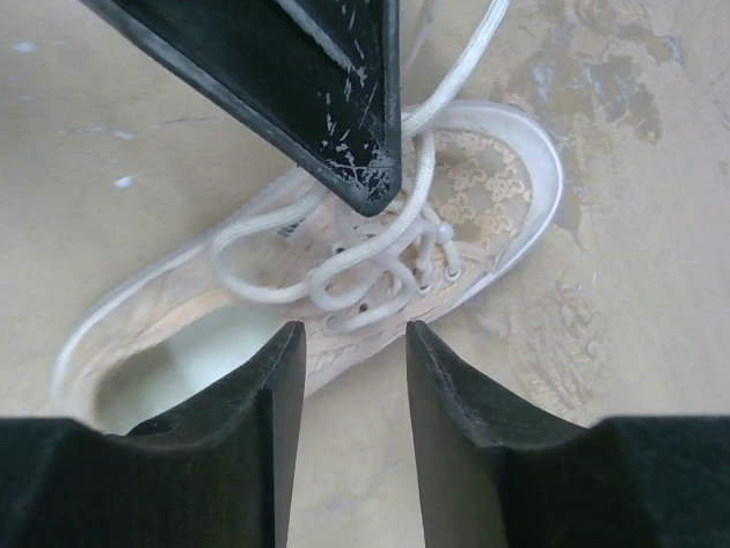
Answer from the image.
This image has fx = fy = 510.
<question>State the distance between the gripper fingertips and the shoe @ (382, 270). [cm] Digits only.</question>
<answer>4.9</answer>
